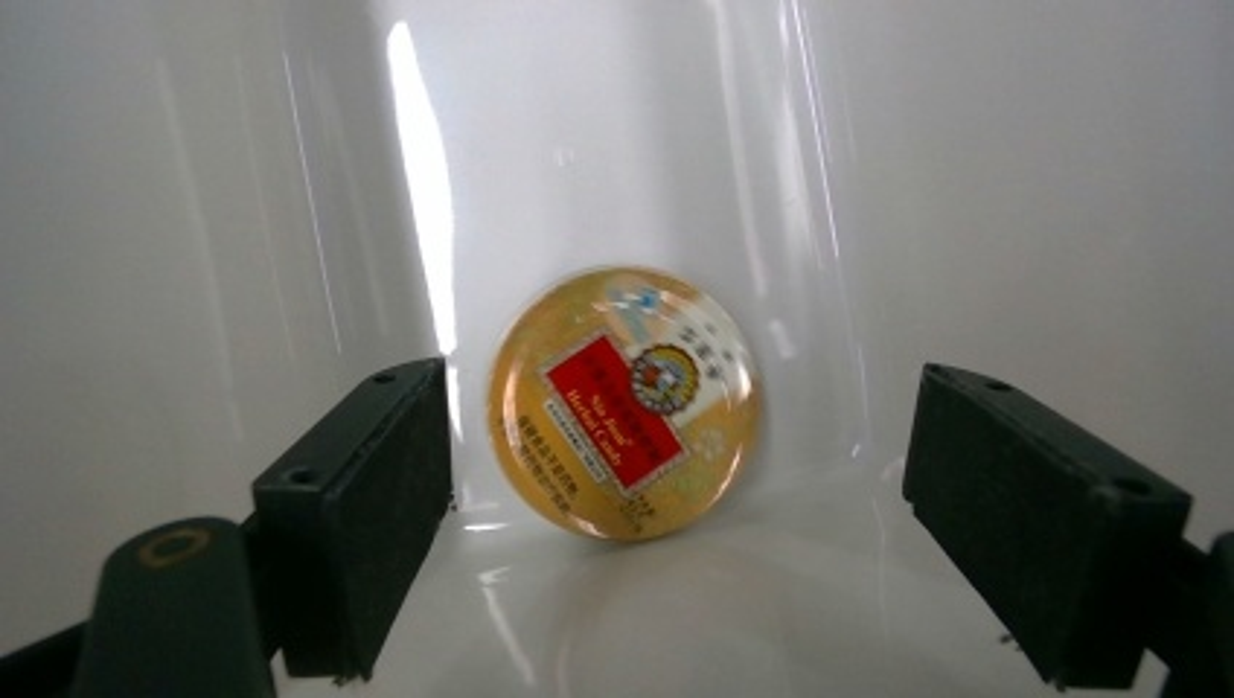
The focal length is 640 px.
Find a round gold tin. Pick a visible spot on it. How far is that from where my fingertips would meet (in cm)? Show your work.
Where the fingertips would meet: at (665, 385), depth ≈ 11.2 cm
Round gold tin: at (627, 402), depth ≈ 19.1 cm
Ahead = object depth − fingertip depth = 19.1 − 11.2 = 7.9 cm
Right of the fingertips ≈ -0.5 cm
Down from the fingertips ≈ 1.0 cm
Straight-line distance = √(ahead² + right² + down²) = √(7.9² + (-0.5)² + 1.0²) = 8.0 cm
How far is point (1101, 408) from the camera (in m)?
0.199
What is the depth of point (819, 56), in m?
0.193
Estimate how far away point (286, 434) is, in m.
0.194
